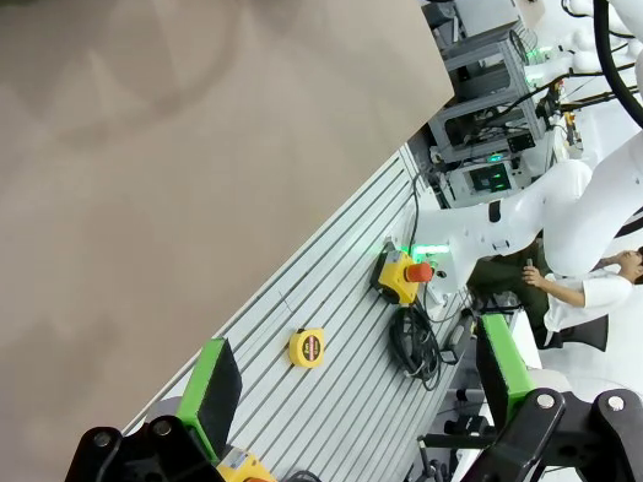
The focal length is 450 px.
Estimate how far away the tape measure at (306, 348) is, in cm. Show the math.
Actual size ≈ 5.9 cm
Edges: (306, 329), (306, 367)
Size in the image = 367 − 329 = 38 px
Distance from the camera = focal length × actual size ÷ size in the image = 450 × 5.9 ÷ 38 = 69.9 cm
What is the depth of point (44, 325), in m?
0.279
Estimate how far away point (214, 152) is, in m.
0.440
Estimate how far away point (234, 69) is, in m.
0.477
